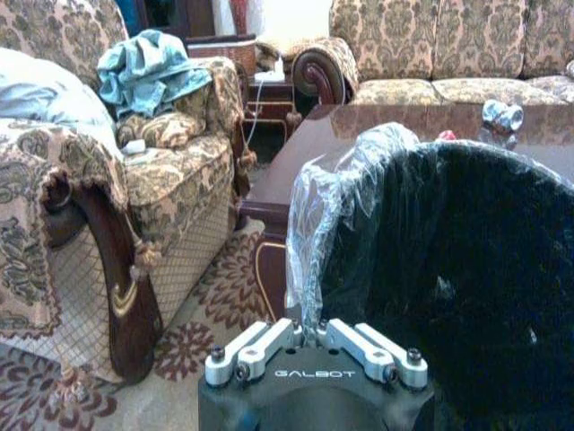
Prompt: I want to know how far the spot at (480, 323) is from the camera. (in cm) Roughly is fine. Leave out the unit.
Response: 24

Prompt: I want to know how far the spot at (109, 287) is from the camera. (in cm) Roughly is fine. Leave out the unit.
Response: 85

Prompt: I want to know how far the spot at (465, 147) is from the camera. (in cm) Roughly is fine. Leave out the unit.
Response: 22

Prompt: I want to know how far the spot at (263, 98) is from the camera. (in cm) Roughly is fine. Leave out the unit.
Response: 200

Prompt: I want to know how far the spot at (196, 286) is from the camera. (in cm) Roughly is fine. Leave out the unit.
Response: 133

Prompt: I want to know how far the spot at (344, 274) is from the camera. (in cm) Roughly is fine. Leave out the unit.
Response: 21

